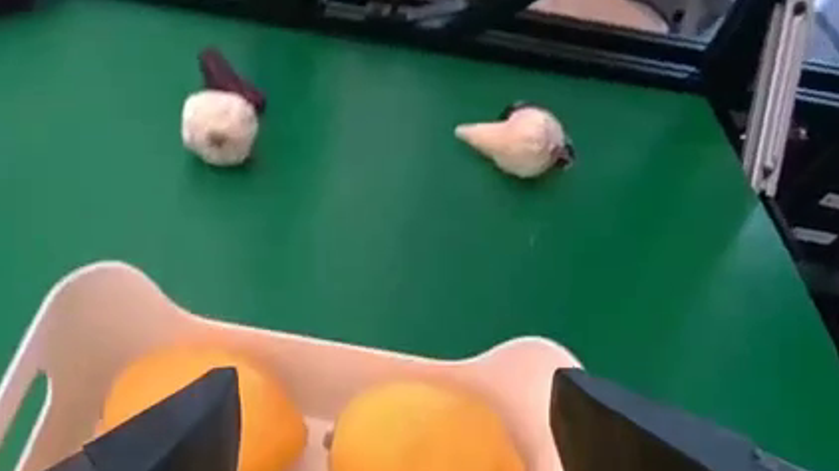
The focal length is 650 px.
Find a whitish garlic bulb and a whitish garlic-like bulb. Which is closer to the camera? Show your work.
Whitish garlic bulb: pixel (221, 120), depth ≈ 37.4 cm
Whitish garlic-like bulb: pixel (521, 142), depth ≈ 41.4 cm
Depths: 37.4 < 41.4
Closer to the camera: whitish garlic bulb
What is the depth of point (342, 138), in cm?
43.1
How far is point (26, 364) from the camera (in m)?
0.211
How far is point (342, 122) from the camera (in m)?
0.442
